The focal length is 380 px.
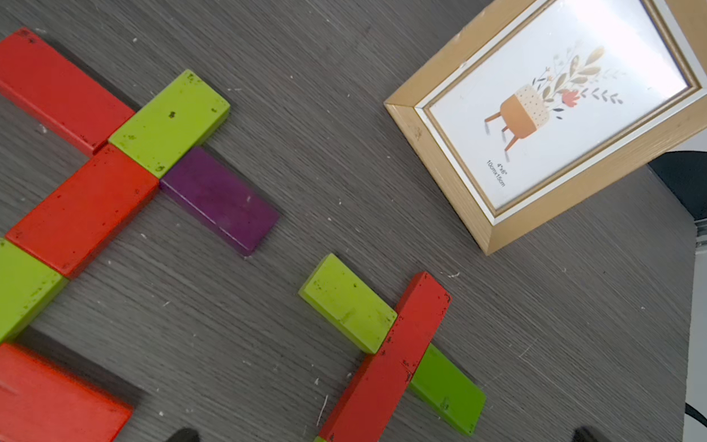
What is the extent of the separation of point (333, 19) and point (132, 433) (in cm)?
28.6

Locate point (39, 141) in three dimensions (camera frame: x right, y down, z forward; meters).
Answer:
(-0.159, -0.038, 0.214)

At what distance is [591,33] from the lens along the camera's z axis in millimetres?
231

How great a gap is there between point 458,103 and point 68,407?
0.897 feet

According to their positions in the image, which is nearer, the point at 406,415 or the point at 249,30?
the point at 406,415

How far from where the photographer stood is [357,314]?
237 millimetres

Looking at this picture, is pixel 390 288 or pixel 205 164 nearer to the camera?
pixel 205 164

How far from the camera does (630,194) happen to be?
1.411 ft

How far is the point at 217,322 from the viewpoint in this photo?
22.0 centimetres

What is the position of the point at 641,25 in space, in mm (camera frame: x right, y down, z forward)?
(179, -113, 220)

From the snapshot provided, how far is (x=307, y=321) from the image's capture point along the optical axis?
0.239 meters

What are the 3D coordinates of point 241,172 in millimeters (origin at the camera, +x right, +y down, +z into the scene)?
(-68, -28, 247)

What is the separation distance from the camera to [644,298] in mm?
393

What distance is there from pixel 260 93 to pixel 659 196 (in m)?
0.500

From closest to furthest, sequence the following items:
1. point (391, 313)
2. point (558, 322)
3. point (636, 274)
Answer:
point (391, 313) → point (558, 322) → point (636, 274)

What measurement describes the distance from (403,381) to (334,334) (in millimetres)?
52

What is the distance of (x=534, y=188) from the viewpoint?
27.3cm

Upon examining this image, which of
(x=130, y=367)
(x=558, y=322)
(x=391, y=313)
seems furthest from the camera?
(x=558, y=322)

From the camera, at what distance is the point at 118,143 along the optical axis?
20.9 cm

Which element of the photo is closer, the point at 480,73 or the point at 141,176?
the point at 141,176

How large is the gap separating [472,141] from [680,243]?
15.22 inches

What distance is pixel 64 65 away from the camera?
0.695ft

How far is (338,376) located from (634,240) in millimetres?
387
